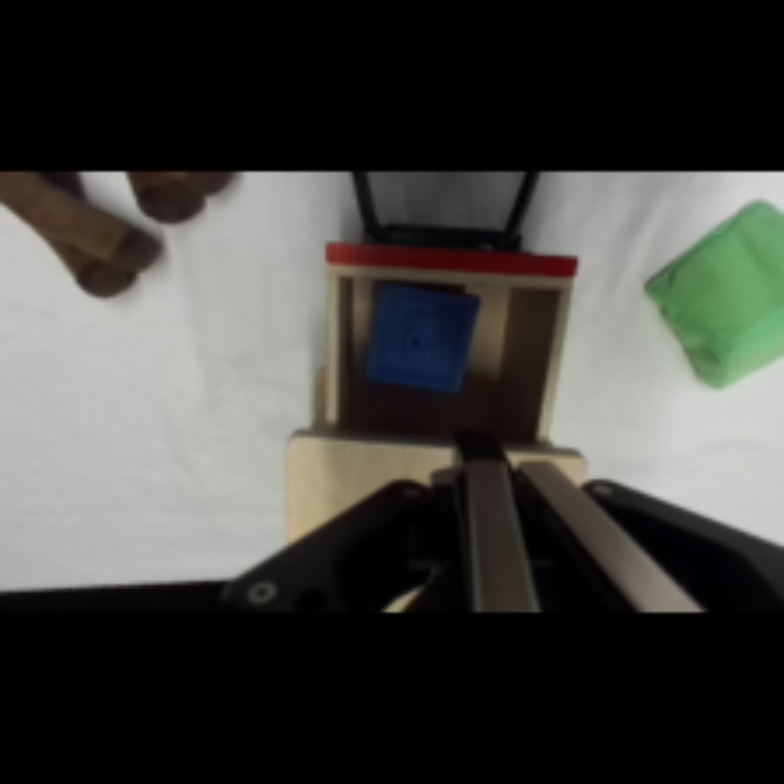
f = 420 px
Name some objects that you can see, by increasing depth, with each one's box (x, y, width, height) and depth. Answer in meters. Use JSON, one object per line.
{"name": "blue square block", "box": [368, 284, 112, 108], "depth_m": 0.237}
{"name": "green cloth block", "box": [648, 203, 136, 185], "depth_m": 0.261}
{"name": "wooden drawer box", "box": [326, 245, 252, 199], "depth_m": 0.276}

